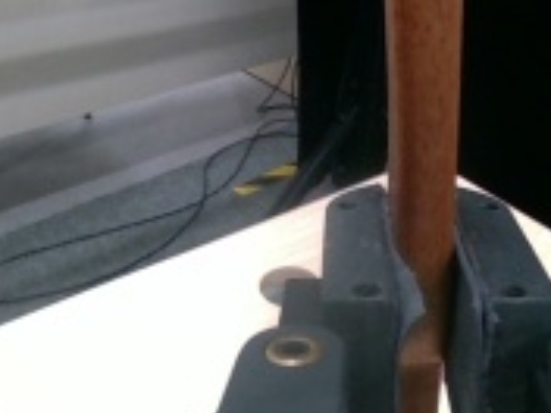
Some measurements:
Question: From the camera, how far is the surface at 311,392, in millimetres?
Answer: ~64 millimetres.

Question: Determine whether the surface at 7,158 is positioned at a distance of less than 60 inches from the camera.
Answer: No.

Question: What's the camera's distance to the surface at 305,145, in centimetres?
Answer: ~161.0 centimetres.

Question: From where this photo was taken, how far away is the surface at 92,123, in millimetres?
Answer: ~2063 millimetres.

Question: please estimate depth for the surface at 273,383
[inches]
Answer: ~2.6 inches.

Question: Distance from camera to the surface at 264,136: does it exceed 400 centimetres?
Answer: No.

